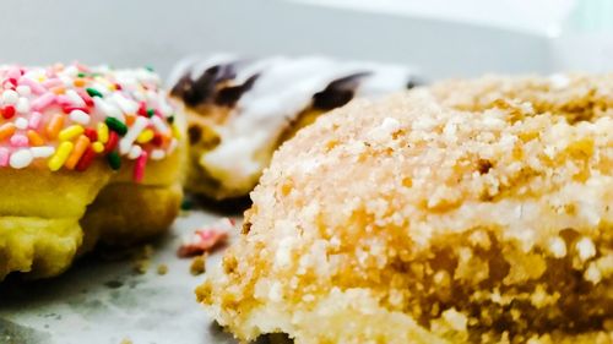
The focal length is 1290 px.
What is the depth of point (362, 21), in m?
0.65
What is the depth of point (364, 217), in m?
0.34
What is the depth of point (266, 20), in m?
0.63
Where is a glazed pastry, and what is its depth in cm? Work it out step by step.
Location: (261, 109)
Edge pixels: (190, 138), (403, 67)
Size in the image = √((403 - 190)² + (138 - 67)²) = 225 px
Actual size ≈ 8.5 cm
Distance from the camera = focal length · actual size / size in the image = 1290 · 8.5 / 225 = 48.7 cm
